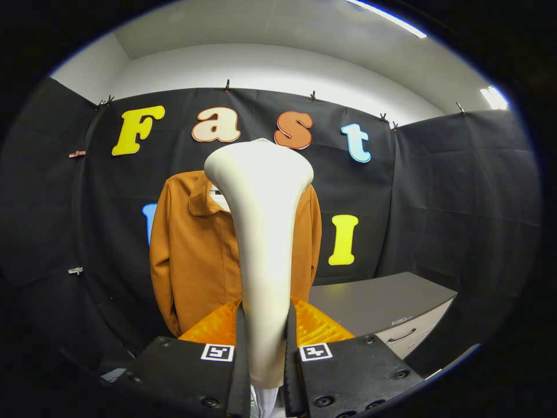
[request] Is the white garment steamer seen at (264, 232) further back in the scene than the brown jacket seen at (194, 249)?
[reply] No.
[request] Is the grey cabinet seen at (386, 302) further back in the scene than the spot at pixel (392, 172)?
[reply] No.
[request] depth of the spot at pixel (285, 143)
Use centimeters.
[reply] Around 87.9 centimeters.
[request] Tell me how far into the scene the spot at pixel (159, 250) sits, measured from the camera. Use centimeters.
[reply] Around 36.5 centimeters.
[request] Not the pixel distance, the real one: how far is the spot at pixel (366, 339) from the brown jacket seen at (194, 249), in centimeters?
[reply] Around 40.5 centimeters.
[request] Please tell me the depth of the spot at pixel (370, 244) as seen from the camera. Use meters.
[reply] Around 1.022 meters.
